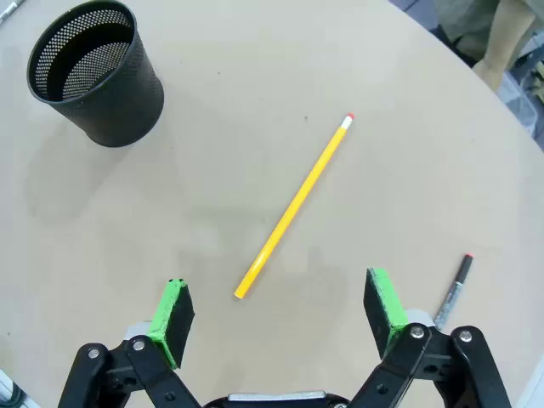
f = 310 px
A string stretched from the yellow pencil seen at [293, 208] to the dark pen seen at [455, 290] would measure 18.6 cm.
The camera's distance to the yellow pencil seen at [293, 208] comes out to 25.0 cm.
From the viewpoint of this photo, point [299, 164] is 25.7 cm away.
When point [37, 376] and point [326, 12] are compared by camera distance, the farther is point [326, 12].
